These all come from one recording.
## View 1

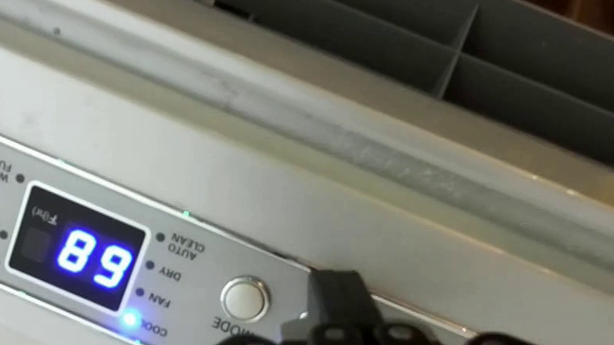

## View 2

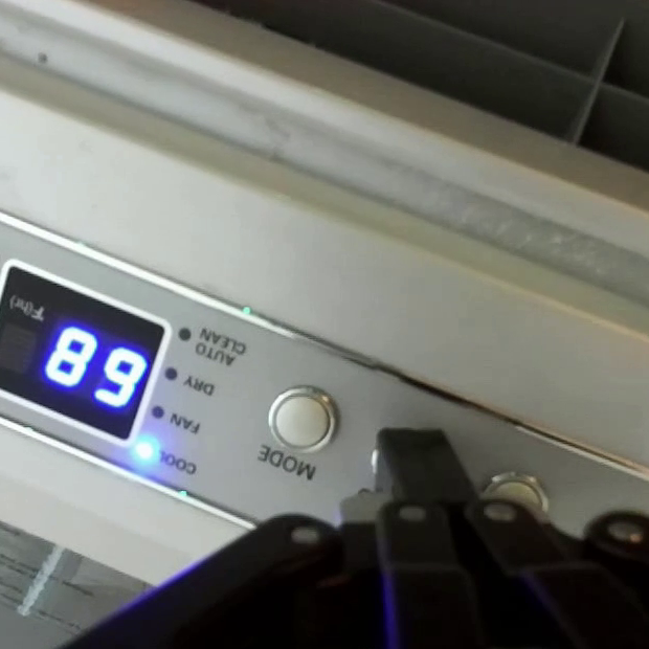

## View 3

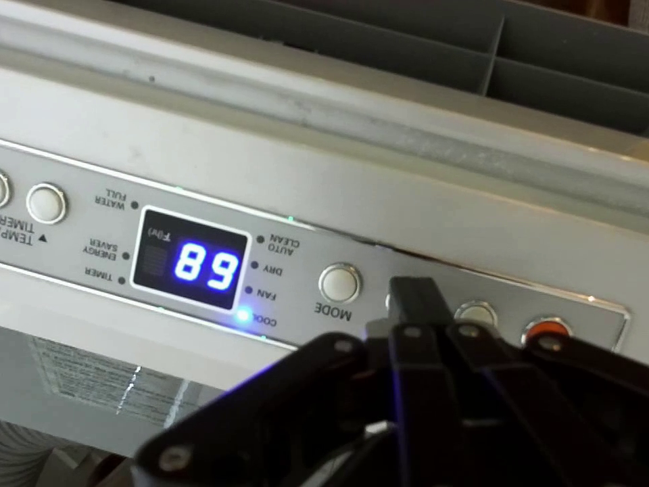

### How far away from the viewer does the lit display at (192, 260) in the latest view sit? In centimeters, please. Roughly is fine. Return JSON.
{"value_cm": 19}

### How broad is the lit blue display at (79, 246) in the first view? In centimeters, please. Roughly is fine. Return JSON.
{"value_cm": 4}

